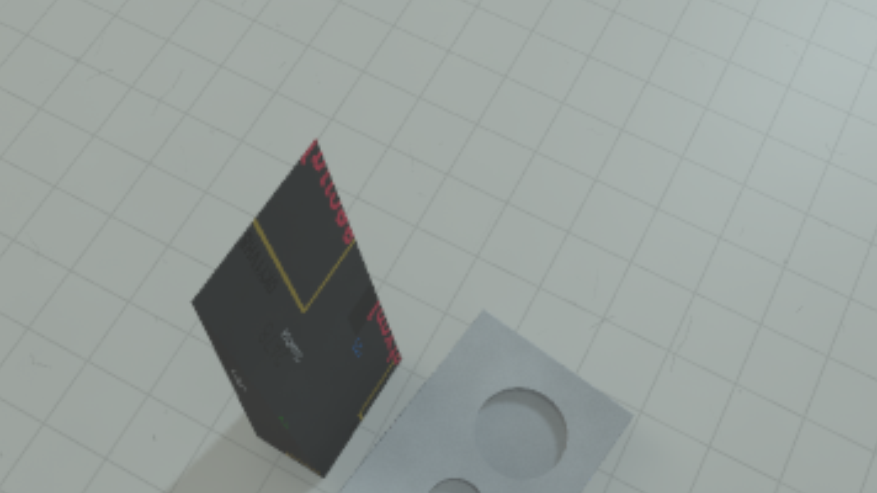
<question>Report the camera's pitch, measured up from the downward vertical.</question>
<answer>approx. 25°</answer>
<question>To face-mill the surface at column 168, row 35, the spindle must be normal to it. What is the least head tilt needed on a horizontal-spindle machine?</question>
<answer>approx. 90°</answer>
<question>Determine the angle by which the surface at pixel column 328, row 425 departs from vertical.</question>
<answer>approx. 13°</answer>
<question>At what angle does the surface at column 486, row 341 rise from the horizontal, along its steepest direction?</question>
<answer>approx. 0°</answer>
